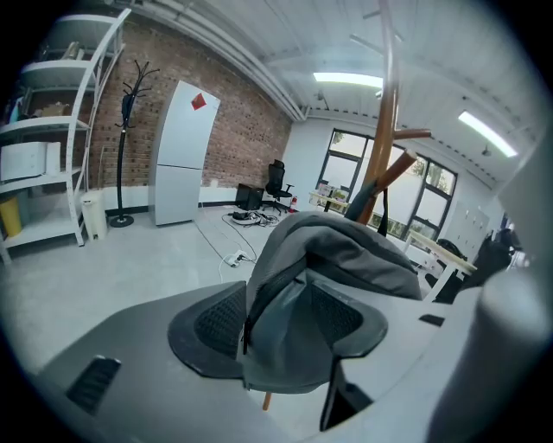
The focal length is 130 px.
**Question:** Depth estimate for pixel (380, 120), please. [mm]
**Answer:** 146 millimeters

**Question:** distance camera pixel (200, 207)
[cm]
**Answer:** 200 centimeters

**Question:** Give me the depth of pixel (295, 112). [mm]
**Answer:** 2522 millimeters

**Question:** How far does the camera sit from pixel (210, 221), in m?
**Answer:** 1.65 meters

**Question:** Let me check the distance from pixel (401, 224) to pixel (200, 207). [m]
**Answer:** 4.26 meters

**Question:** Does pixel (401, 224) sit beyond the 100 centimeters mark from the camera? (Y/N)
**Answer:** Y

